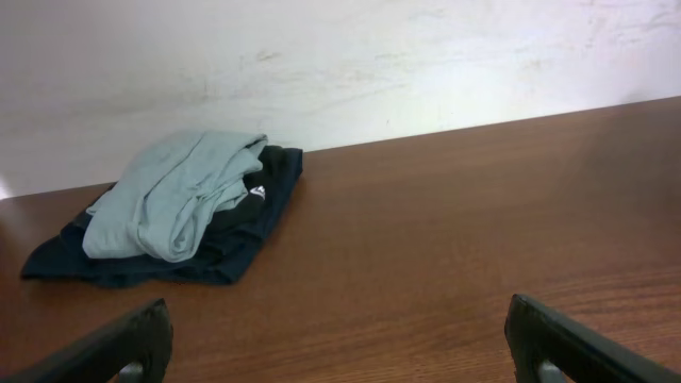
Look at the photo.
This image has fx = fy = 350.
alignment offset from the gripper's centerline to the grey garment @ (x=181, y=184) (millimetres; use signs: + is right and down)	[-180, 92]
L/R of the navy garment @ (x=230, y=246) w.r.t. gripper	left
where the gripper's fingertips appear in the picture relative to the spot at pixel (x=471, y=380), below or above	above
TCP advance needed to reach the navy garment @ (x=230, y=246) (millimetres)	233
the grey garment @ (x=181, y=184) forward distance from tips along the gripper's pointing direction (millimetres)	282
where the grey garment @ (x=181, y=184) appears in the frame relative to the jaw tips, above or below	above
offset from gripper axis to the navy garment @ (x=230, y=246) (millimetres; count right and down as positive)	[-117, 141]
